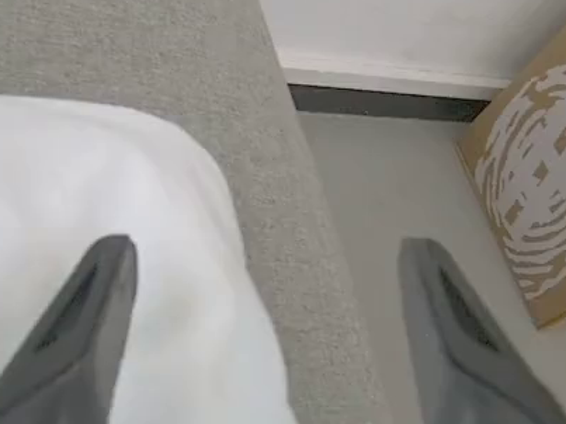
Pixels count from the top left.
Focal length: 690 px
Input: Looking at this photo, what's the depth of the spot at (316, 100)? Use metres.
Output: 0.737 m.
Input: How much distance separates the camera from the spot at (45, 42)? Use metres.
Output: 0.219 m.
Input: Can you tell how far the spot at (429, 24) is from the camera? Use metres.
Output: 0.706 m.
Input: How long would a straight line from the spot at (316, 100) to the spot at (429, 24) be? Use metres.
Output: 0.140 m.
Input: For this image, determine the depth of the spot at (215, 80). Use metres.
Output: 0.248 m.
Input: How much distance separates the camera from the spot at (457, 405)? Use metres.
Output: 0.085 m.
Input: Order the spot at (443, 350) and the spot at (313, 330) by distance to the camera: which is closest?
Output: The spot at (443, 350).
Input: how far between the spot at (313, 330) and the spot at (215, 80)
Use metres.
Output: 0.097 m.
